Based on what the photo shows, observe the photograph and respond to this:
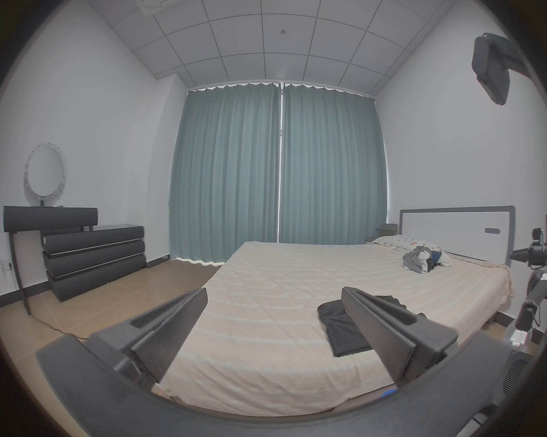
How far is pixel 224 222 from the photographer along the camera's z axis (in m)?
1.96

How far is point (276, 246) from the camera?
148.0 cm

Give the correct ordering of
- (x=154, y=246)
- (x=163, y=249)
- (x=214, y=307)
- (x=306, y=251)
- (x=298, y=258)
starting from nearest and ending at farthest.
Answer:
1. (x=214, y=307)
2. (x=298, y=258)
3. (x=306, y=251)
4. (x=154, y=246)
5. (x=163, y=249)

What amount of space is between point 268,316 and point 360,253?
117.0 centimetres

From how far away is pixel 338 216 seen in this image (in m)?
1.95

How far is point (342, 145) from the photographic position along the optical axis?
191.1 cm

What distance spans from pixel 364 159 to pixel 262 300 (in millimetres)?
2338

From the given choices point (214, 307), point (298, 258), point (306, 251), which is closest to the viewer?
point (214, 307)

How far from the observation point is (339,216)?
1.95m

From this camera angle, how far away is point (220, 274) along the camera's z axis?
26.49 inches

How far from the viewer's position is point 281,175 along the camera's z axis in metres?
1.94

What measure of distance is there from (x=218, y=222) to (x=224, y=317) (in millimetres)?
1710

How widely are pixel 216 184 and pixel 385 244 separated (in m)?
2.27

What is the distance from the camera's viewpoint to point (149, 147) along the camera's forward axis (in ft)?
4.75

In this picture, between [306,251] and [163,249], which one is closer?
[306,251]

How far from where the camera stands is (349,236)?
77.34 inches

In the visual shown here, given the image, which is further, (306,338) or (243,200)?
(243,200)

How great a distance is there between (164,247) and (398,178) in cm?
348.4

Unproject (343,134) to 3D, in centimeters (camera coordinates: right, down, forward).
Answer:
(106.6, -127.4, 190.6)

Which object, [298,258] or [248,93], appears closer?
[298,258]

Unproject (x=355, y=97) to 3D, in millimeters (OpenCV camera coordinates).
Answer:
(1438, -2105, 1883)

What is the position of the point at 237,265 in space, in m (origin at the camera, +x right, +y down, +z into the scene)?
(-0.204, 0.274, 0.831)

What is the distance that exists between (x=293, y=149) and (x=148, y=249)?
234.5 cm
